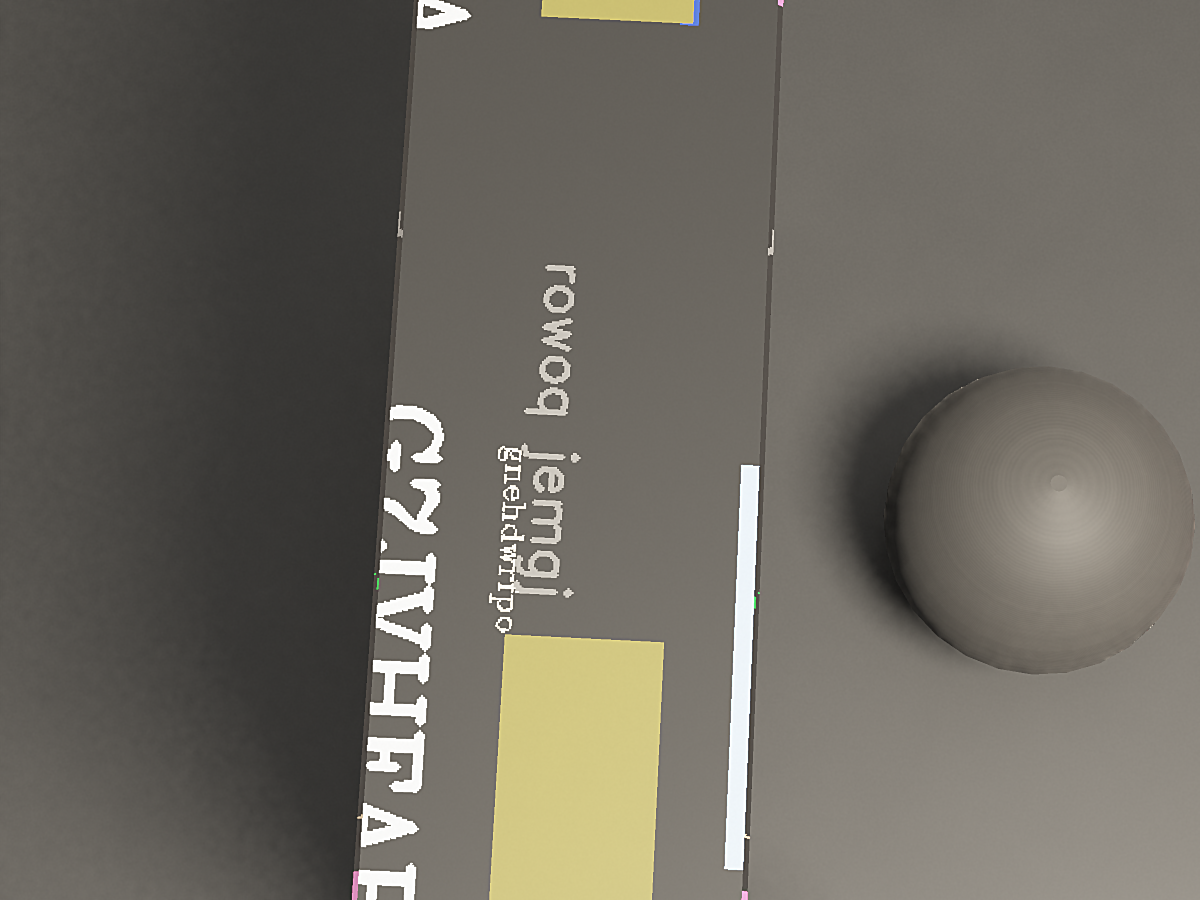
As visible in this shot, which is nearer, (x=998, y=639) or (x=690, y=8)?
(x=690, y=8)

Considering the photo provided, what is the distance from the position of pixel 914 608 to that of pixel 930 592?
0.045ft

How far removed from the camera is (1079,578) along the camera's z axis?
70.5 cm

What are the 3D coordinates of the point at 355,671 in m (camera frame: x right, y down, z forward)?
(-0.055, 0.050, 0.761)

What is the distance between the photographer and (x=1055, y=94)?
0.795 m

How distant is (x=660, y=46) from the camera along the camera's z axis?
0.498 meters

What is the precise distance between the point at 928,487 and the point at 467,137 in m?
0.245

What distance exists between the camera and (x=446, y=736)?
47.2 cm

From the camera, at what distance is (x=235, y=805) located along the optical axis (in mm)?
754

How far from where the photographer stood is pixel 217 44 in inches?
31.43

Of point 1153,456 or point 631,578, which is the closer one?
point 631,578

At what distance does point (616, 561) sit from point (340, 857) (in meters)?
0.288

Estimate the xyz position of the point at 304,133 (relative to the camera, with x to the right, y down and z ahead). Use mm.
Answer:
(-69, -74, 793)

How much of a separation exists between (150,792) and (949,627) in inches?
7.13

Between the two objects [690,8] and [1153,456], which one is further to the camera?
[1153,456]

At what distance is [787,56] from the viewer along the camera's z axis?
0.798 metres

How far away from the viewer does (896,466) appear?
73.3 cm

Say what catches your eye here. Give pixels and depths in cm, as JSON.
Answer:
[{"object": "ball", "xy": [1039, 520], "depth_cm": 70.2}]
